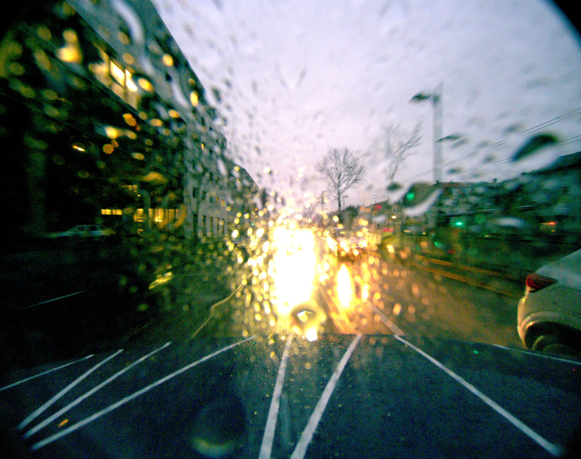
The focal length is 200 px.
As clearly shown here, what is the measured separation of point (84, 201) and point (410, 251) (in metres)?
35.9

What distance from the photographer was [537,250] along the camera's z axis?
6.66 feet

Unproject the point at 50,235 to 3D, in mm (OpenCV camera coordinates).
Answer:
(-14294, 227, 12087)

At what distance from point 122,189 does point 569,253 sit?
34.3 metres

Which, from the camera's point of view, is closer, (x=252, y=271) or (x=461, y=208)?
(x=252, y=271)

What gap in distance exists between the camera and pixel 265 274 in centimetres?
785

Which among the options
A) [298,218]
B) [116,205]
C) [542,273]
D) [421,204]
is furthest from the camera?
[421,204]

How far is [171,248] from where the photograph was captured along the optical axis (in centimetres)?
1382

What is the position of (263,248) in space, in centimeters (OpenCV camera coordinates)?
(-238, 142, 1694)

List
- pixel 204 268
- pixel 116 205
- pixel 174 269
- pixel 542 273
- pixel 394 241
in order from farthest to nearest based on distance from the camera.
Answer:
1. pixel 116 205
2. pixel 394 241
3. pixel 204 268
4. pixel 174 269
5. pixel 542 273

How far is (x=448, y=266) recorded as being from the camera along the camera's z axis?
671 cm

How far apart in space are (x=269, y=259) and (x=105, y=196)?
27.2 meters

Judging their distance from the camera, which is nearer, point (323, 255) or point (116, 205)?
point (323, 255)

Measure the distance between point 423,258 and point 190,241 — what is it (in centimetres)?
1992

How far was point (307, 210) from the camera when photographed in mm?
63633

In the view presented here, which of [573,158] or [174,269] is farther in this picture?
[573,158]

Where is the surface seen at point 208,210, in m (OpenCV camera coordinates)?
(-12.30, -3.14, 30.21)

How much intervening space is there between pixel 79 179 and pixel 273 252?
25.6 m

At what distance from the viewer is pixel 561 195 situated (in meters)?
34.8

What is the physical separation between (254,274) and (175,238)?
22.1 metres

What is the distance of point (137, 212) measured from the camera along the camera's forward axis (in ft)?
85.6

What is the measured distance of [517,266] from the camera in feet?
7.17

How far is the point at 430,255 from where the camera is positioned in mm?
7829
